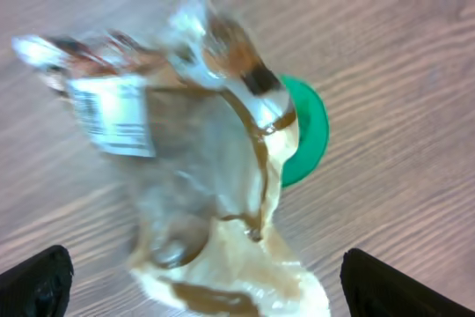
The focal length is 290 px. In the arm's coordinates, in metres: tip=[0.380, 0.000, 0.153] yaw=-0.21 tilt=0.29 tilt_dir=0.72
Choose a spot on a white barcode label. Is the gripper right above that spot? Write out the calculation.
White barcode label: pixel (114, 114)
Where the gripper would land: (181, 164)
Gap right in the picture ≈ -0.039 m
Gap up in the picture ≈ 0.046 m
Picture right, in the arm's axes = (cos(yaw), sin(yaw)) = (cos(-0.21), sin(-0.21)) = (0.978, -0.208)
Picture up, in the arm's axes = (-sin(yaw), cos(yaw)) = (0.208, 0.978)
Move = gap right · picture right + gap up · picture up = -0.039 · (0.978, -0.208) + 0.046 · (0.208, 0.978) = (-0.029, 0.053) m
Target = tip + move = (0.380, 0.000) + (-0.029, 0.053) = (0.351, 0.053) m
Length of the move = √((-0.029)² + 0.053²) = 0.060 m
Lined up (within 0.02 m)? 0.060 ≥ 0.02, so no
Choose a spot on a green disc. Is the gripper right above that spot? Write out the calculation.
Green disc: pixel (310, 132)
Where the gripper would land: (181, 164)
Gap right in the picture ≈ 0.072 m
Gap up in the picture ≈ 0.035 m
Picture right, in the arm's axes = (cos(yaw), sin(yaw)) = (cos(-0.21), sin(-0.21)) = (0.978, -0.208)
Picture up, in the arm's axes = (-sin(yaw), cos(yaw)) = (0.208, 0.978)
Move = gap right · picture right + gap up · picture up = 0.072 · (0.978, -0.208) + 0.035 · (0.208, 0.978) = (0.078, 0.019) m
Target = tip + move = (0.380, 0.000) + (0.078, 0.019) = (0.458, 0.019) m
Length of the move = √(0.078² + 0.019²) = 0.080 m
Lined up (within 0.02 m)? 0.080 ≥ 0.02, so no
